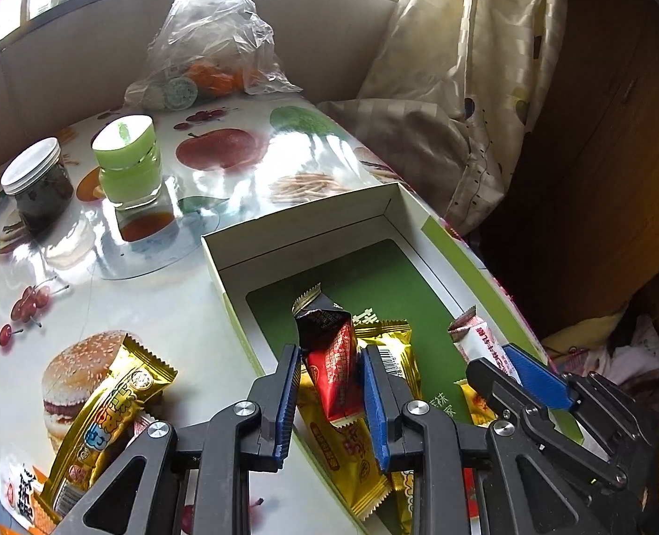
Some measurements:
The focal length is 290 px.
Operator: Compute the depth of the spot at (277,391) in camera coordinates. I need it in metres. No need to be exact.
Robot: 0.09 metres.
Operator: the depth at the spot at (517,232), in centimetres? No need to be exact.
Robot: 74 centimetres.
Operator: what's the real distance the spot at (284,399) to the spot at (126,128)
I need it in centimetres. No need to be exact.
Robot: 22 centimetres.
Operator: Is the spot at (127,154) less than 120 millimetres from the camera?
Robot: No.
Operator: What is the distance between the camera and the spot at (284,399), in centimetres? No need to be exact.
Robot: 8 centimetres.
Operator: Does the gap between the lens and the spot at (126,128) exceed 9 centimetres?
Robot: Yes.
